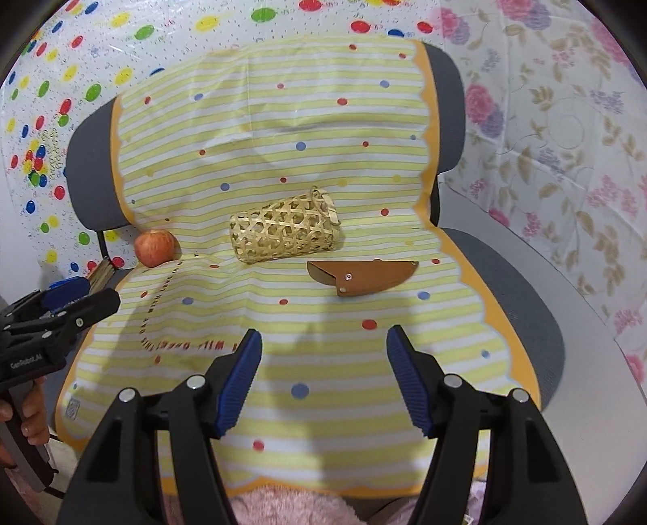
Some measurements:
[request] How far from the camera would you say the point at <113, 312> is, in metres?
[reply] Roughly 0.123 metres from the viewpoint.
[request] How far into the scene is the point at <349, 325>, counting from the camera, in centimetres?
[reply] Somewhere near 24.8 centimetres.
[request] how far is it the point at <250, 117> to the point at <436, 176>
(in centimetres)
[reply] The distance is about 32.0 centimetres.
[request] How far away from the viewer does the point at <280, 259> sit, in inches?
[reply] Somewhere near 13.5 inches.
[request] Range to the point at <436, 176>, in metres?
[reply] I'd say 0.381 metres.
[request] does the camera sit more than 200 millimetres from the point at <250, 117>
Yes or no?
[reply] Yes
